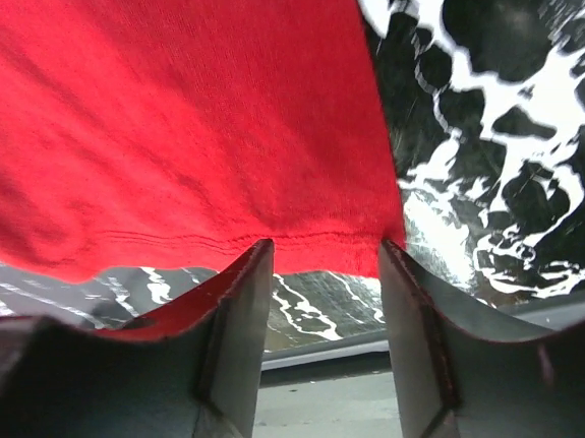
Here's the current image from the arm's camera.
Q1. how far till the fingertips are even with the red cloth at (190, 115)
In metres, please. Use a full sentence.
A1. The gripper's remaining advance to be level with the red cloth is 0.019 m.

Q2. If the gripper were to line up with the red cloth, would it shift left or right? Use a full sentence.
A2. Compared with the jaws, the red cloth is off to the left.

